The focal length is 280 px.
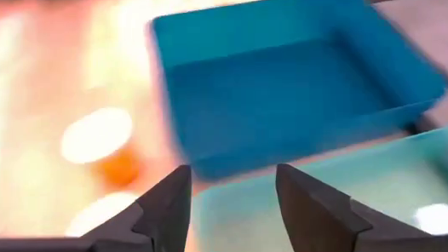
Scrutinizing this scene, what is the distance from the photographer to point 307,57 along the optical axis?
327mm

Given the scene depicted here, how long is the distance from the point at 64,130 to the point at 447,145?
1.203 ft

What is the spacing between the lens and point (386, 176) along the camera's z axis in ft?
0.824

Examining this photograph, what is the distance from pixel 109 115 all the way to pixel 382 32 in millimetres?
279

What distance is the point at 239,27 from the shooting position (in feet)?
1.001

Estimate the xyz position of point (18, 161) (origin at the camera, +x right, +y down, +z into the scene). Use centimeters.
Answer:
(-20.4, 3.5, 25.9)

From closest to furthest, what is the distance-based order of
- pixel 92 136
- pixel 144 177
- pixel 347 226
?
pixel 347 226
pixel 92 136
pixel 144 177

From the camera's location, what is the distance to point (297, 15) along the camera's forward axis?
31.4 cm

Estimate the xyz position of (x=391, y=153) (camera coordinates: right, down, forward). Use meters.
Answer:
(0.152, 0.025, 0.250)

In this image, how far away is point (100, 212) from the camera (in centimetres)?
17.0

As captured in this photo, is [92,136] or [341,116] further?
[341,116]

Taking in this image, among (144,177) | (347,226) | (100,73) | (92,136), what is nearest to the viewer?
(347,226)

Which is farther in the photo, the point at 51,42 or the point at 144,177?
the point at 51,42

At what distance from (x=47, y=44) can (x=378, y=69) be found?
1.320ft

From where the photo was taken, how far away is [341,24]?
0.333 meters

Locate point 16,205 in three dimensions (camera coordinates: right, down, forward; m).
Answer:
(-0.188, 0.072, 0.235)

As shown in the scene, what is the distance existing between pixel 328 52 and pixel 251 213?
0.216 m

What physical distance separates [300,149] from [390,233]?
0.181 metres

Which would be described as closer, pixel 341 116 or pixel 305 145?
pixel 305 145

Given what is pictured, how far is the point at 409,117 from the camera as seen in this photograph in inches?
9.56

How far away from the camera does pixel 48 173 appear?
25.1 centimetres

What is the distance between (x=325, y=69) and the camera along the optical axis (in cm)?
31.7

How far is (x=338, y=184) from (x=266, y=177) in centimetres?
6.4
